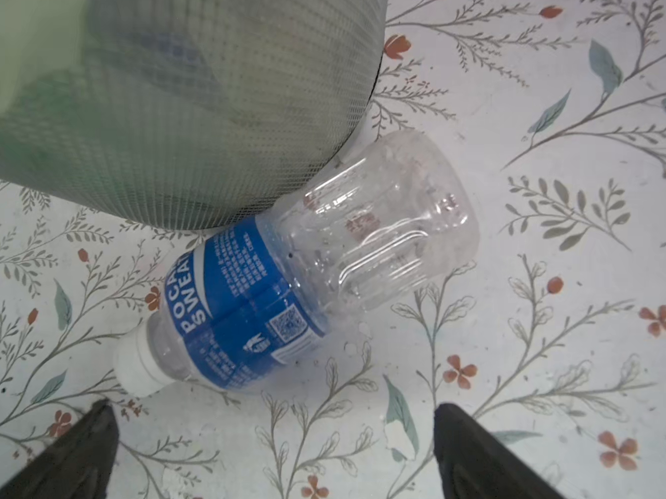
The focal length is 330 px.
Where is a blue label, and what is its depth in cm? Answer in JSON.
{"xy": [246, 328], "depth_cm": 12.3}
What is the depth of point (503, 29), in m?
0.18
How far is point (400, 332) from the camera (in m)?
0.17
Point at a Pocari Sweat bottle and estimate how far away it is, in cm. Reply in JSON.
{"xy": [376, 228], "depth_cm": 17.9}
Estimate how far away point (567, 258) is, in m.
0.15
